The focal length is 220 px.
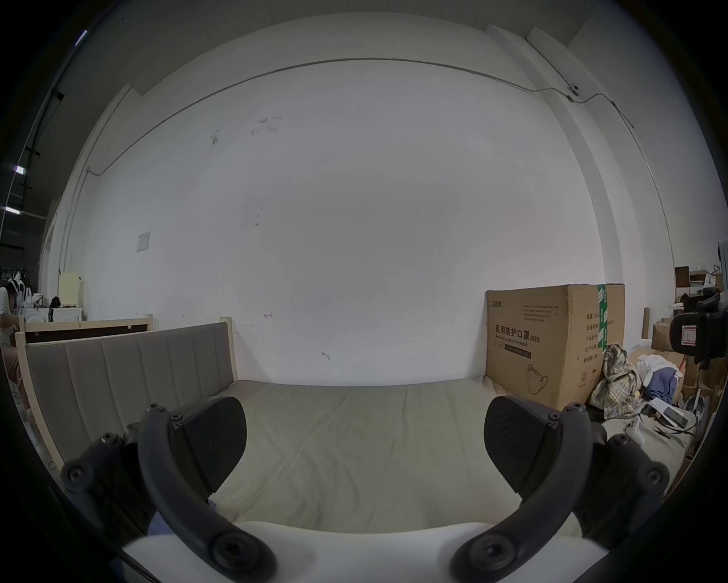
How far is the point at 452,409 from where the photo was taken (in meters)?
0.758

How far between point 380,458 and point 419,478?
0.453ft

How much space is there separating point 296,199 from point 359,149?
0.511 metres

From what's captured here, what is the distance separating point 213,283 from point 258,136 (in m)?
1.120

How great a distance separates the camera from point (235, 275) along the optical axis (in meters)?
1.167

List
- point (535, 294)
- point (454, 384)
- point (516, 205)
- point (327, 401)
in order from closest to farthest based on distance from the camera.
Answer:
1. point (535, 294)
2. point (327, 401)
3. point (454, 384)
4. point (516, 205)

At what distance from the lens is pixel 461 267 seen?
3.693 feet

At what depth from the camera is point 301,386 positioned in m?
1.078

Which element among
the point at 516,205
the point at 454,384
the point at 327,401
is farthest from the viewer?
the point at 516,205

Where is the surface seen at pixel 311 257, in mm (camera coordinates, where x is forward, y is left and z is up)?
(1154, 290, 194)

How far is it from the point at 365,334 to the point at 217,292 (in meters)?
0.966

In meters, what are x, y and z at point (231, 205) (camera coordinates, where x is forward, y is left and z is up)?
(1.185, 0.891, 0.577)

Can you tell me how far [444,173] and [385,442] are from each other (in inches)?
55.54

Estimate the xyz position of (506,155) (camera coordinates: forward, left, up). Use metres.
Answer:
(1.130, -1.030, 0.995)

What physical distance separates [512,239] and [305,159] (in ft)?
4.592

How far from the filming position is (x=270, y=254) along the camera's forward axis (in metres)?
1.163

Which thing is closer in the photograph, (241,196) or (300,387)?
(300,387)

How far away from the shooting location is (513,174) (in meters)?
1.124

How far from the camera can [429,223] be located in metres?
1.138

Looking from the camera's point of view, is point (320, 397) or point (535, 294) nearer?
point (535, 294)

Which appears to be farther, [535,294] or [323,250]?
[323,250]

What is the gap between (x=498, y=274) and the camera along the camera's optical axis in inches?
43.91

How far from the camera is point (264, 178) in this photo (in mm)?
1183
